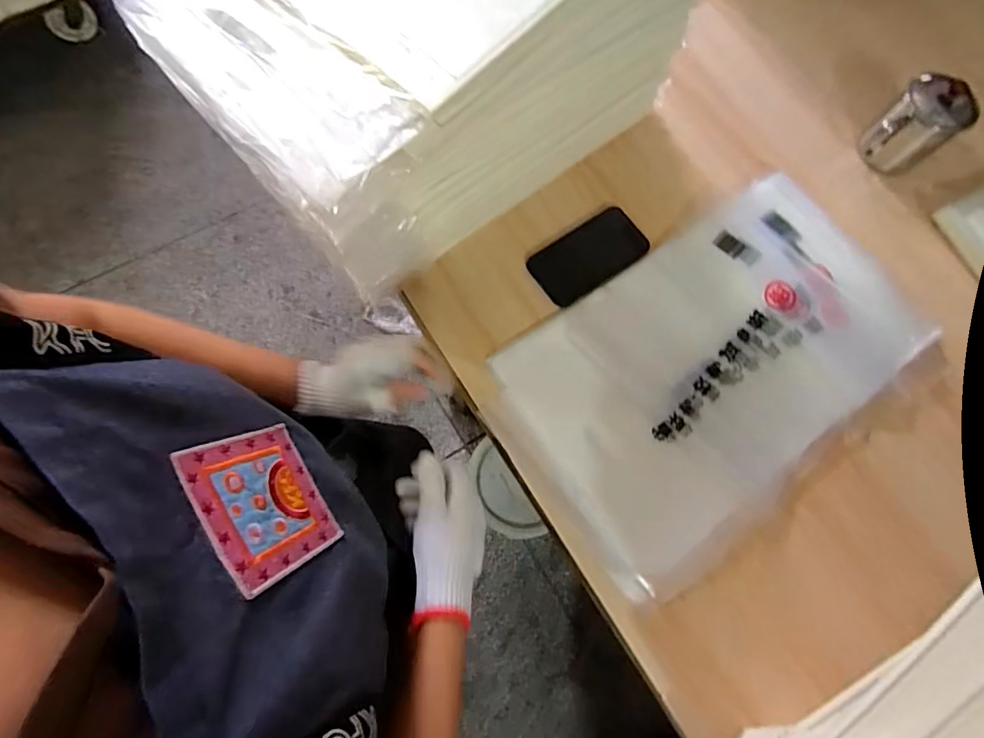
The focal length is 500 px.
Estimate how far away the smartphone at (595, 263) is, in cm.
62.6
